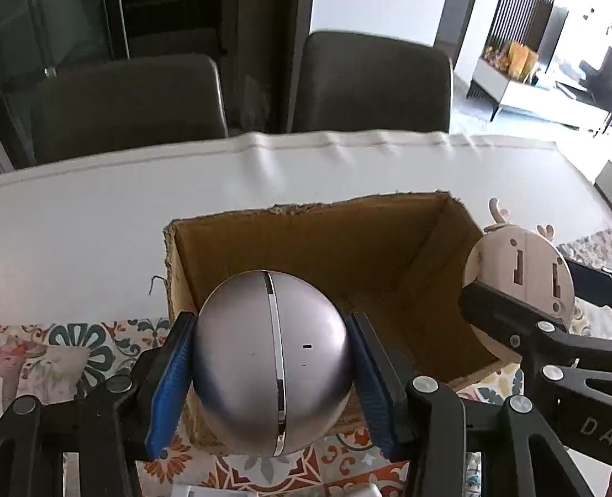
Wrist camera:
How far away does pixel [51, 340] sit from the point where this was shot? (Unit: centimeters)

28.6 centimeters, roughly.

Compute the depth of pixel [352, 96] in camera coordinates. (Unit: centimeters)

Roughly 68.9 centimeters.

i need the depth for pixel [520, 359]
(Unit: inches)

Estimated at 5.0 inches.

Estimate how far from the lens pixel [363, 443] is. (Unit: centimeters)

It's 28.1 centimeters away.

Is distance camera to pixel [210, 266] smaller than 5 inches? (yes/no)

No.

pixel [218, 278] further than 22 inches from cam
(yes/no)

No.

